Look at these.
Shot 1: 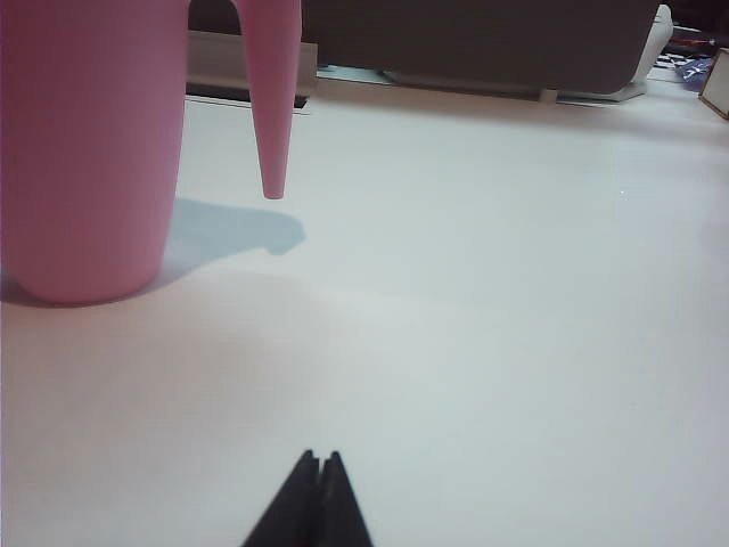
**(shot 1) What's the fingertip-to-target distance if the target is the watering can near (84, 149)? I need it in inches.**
That's about 9 in.

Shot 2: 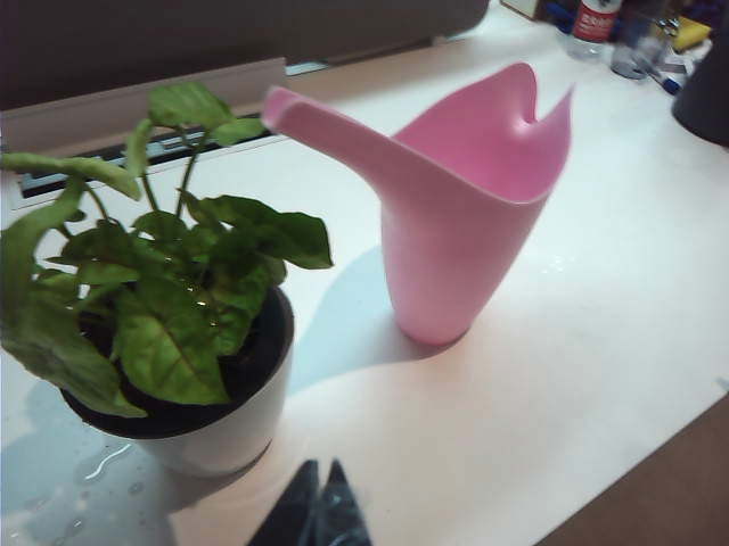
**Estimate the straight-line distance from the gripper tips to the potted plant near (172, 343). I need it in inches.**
6 in in a straight line.

